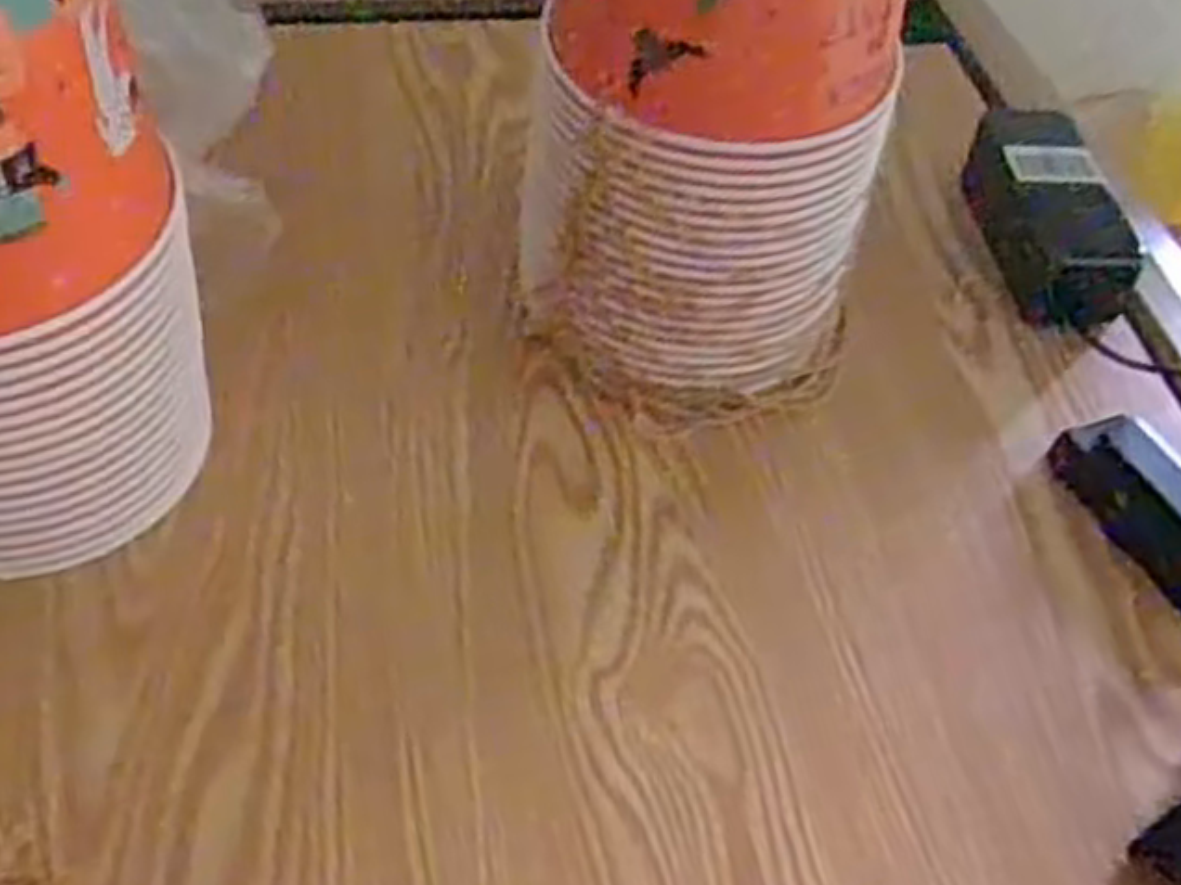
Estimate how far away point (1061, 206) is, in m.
0.733
